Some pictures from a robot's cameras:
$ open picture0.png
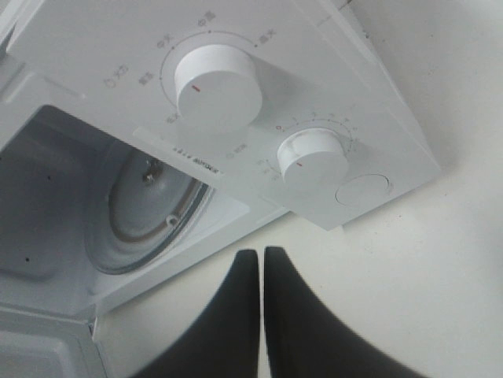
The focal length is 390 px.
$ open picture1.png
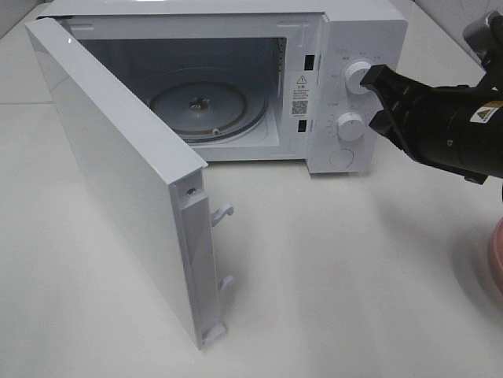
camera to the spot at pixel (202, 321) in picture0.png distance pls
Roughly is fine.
80 mm.

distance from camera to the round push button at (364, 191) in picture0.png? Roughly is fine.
265 mm.

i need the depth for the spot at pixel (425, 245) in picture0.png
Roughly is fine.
267 mm.

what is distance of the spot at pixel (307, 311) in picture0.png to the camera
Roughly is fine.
80 mm.

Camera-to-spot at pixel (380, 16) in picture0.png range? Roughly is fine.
384 mm.

